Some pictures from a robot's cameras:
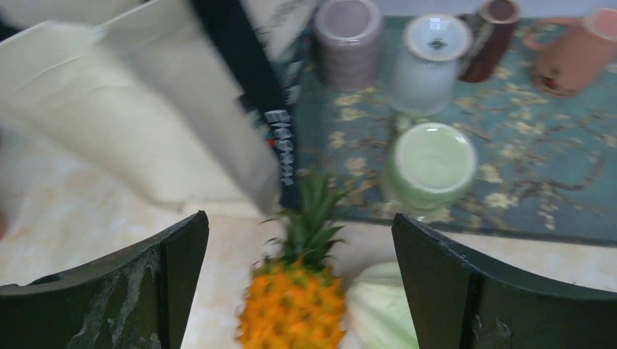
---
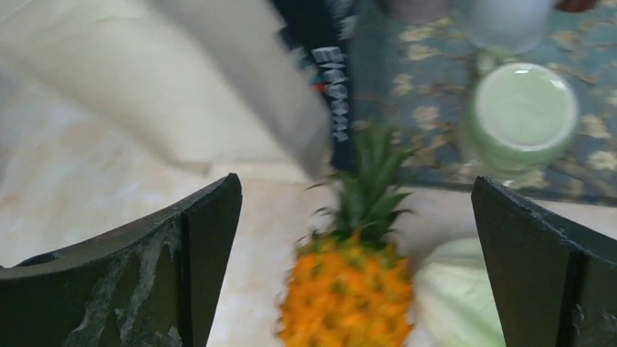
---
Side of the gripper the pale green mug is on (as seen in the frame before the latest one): right
